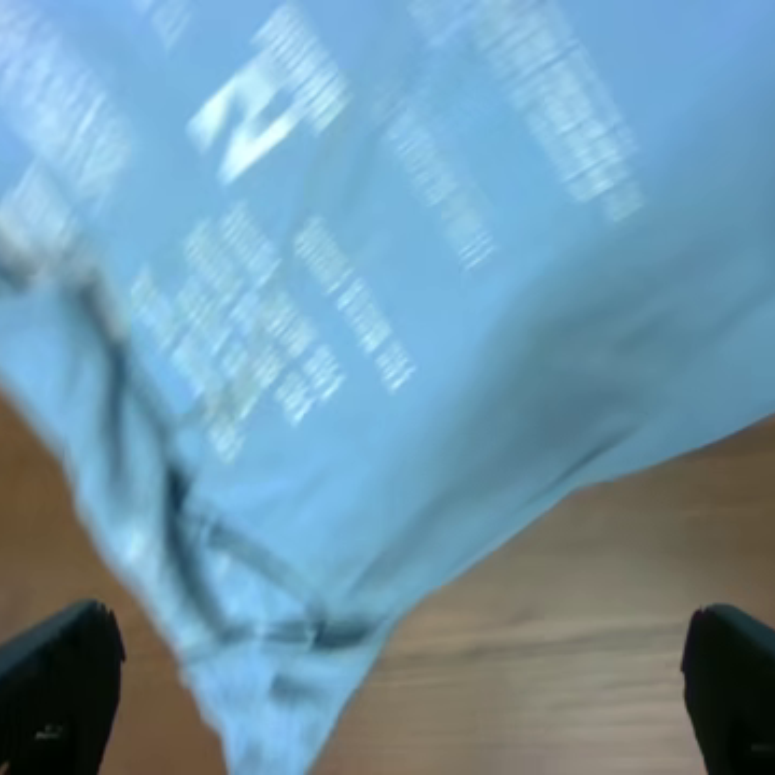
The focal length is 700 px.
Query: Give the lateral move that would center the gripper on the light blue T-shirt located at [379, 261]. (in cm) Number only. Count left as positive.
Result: 1
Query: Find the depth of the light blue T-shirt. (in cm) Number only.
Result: 32
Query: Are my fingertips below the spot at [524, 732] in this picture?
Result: no
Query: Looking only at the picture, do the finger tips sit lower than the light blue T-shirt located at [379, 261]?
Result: yes
